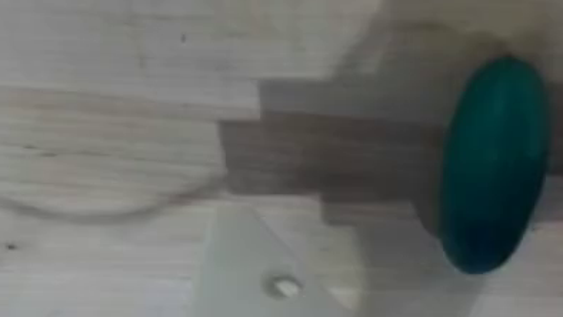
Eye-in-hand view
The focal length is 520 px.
Out of the surface at column 433, row 247 and the surface at column 243, row 23, closest to the camera is the surface at column 243, row 23.
Out of the surface at column 296, row 100 and the dark green vegetable at column 495, row 163, closest to the camera is the dark green vegetable at column 495, row 163.
Out of the surface at column 236, row 106 and the surface at column 526, row 143, closest to the camera is the surface at column 526, row 143.
